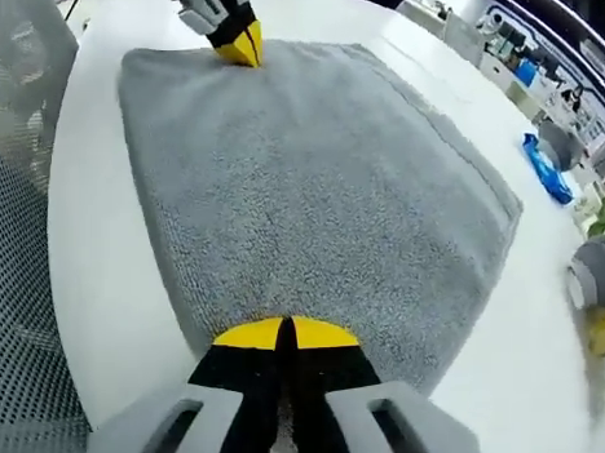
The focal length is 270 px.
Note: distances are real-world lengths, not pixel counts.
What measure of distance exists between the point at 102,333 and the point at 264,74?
0.248 m

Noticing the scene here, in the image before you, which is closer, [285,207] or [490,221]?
[285,207]

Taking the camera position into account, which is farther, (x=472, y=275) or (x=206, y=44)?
(x=206, y=44)

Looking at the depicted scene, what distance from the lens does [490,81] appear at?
739 mm

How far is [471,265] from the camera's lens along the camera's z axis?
7.26 inches

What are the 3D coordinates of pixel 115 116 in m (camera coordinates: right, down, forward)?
(-0.139, -0.079, 0.157)

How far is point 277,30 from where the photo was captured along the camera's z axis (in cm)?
32.0

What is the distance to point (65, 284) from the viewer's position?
97mm

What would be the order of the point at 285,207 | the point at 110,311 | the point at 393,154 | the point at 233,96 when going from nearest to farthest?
the point at 110,311 < the point at 285,207 < the point at 233,96 < the point at 393,154

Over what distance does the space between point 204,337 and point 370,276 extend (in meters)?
0.095

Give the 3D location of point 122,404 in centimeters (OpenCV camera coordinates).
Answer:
(-7.5, 8.3, 8.2)

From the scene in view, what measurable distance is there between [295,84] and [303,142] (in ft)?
0.282

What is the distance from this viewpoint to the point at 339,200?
0.573 ft

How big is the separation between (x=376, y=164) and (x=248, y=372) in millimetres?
182

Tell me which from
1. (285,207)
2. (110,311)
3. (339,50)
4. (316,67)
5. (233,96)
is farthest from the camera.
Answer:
(339,50)

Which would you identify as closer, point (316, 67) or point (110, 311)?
point (110, 311)

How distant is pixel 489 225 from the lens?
8.73 inches

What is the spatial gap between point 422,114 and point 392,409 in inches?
13.05

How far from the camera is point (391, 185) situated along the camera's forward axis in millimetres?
199

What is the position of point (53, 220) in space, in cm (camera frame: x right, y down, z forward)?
(-14.1, 0.1, 10.8)

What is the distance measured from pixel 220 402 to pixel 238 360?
2.0cm

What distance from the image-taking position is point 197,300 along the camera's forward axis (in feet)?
0.390

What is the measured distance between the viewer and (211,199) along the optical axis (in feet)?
0.485
